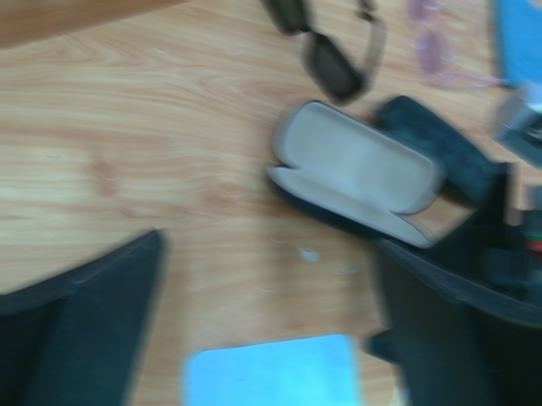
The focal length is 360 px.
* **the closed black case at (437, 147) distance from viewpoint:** 35.2 centimetres
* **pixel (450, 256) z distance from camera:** 26.2 centimetres
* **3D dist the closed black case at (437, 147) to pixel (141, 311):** 32.0 centimetres
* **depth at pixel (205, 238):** 26.8 centimetres
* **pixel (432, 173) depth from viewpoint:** 33.8 centimetres
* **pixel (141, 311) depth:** 12.6 centimetres
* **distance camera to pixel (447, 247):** 26.1 centimetres
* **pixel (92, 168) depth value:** 24.9 centimetres
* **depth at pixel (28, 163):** 23.3 centimetres
